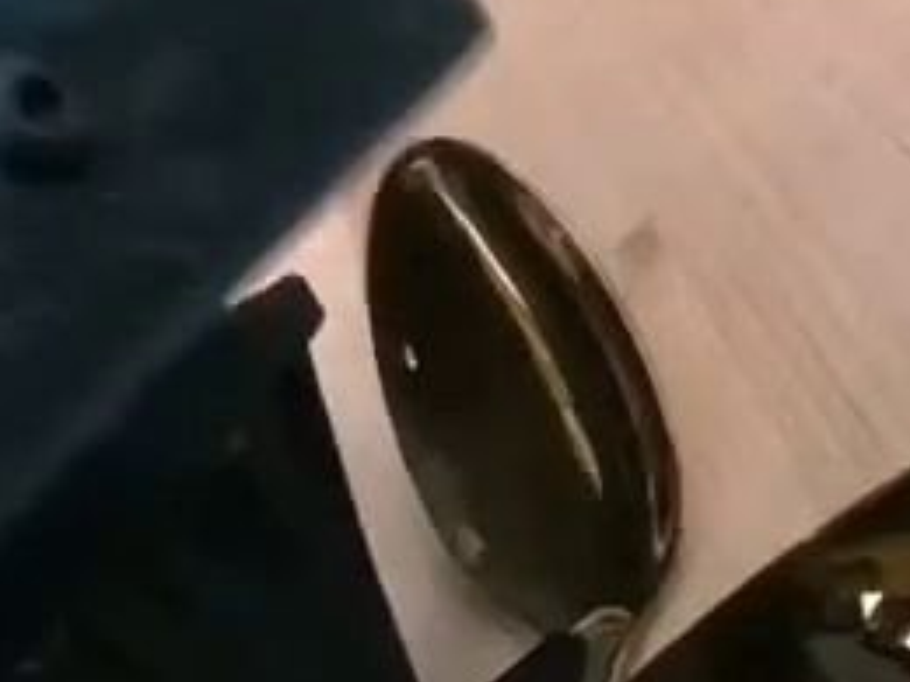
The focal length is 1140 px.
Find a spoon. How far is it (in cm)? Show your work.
Position in the image: (519, 386)
Opposite edges: (418, 144), (622, 654)
Apparent span = sqrt((622 - 418)^2 + (654 - 144)^2) = 549 px
True span: about 6.6 cm
Depth = focal length * true span / apparent span = 1140 * 6.6 / 549 = 13.7 cm
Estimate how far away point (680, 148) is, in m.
0.150
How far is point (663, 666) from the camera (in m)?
0.121
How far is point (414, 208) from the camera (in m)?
0.137
